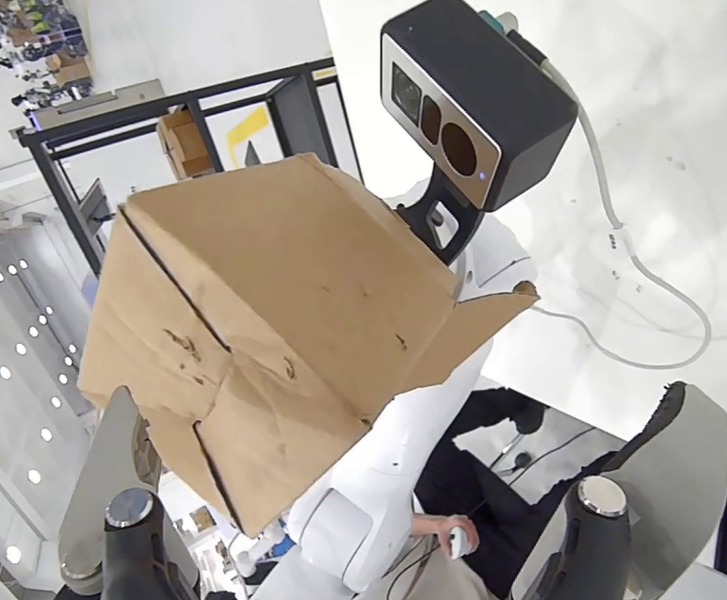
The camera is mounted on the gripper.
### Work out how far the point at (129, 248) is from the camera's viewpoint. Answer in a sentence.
Its depth is about 12.0 centimetres.

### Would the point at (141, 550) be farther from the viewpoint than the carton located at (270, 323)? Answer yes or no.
No.

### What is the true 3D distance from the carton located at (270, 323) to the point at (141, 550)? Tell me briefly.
5.7 centimetres or so.

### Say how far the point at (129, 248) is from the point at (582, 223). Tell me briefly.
About 34.5 centimetres apart.

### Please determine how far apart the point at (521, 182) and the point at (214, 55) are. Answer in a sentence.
They're about 307.0 centimetres apart.

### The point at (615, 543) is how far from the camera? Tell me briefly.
Estimated at 7.1 centimetres.

